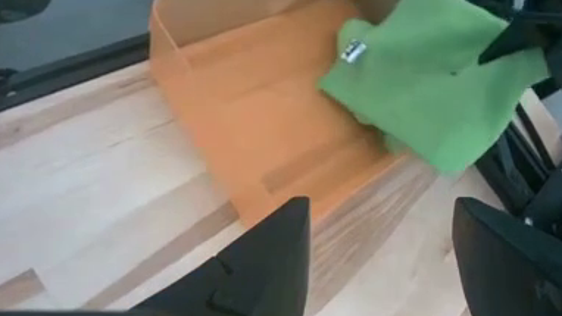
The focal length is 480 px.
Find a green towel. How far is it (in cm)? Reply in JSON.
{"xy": [415, 87], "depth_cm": 39.8}
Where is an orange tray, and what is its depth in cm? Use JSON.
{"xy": [242, 28], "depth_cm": 42.9}
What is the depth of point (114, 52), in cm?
35.8
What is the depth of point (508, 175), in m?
0.488
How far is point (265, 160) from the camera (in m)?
0.384
